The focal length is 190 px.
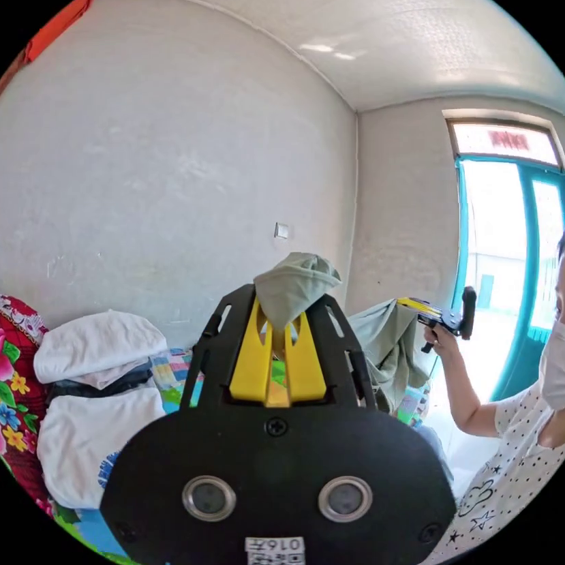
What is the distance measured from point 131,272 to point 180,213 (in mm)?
400

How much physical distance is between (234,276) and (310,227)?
0.84m

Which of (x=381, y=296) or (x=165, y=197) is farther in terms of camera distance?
(x=381, y=296)

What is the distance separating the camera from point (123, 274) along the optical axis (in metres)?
0.75

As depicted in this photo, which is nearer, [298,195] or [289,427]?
[289,427]

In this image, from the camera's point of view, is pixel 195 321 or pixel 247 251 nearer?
pixel 195 321

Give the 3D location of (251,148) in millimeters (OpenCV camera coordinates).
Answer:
(-208, -898, 1101)

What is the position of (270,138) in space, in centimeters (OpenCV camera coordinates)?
(-9.1, -106.5, 118.1)

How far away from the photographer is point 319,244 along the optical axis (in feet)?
5.93

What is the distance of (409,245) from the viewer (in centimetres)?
178.9

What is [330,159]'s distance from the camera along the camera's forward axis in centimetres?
171.4

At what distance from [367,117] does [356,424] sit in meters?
3.11

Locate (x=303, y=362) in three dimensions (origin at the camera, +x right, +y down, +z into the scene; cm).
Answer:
(0.8, 3.2, 7.3)

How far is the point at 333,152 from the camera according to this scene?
5.657 feet

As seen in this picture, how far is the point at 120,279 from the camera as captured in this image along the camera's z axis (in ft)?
2.45

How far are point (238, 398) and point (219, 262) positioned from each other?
3.730 feet

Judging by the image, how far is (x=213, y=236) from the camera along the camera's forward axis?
1.06 meters

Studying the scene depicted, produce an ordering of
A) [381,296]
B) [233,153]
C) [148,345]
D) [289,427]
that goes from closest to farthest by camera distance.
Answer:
[289,427] < [148,345] < [233,153] < [381,296]

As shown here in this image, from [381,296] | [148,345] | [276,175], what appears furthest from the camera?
[381,296]

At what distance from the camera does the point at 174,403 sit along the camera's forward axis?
585 mm

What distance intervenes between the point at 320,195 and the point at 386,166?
3.427ft

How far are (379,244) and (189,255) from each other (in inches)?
77.58

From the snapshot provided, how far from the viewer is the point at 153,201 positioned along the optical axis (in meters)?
0.78
